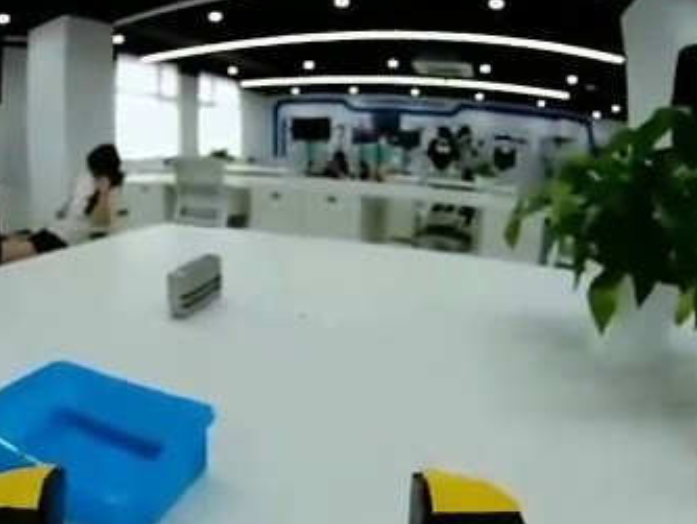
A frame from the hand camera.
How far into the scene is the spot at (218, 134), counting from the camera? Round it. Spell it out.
Seventeen feet

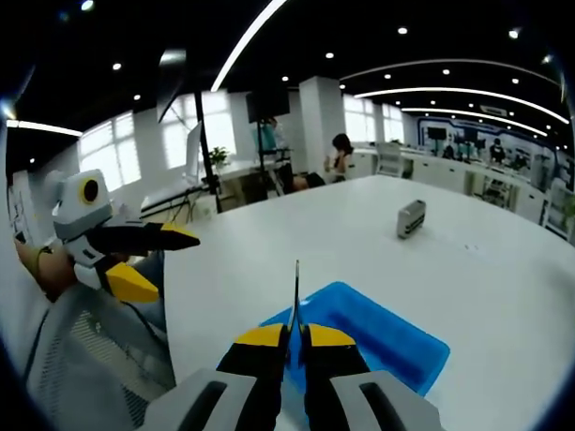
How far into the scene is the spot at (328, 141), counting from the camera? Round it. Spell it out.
Thirteen feet

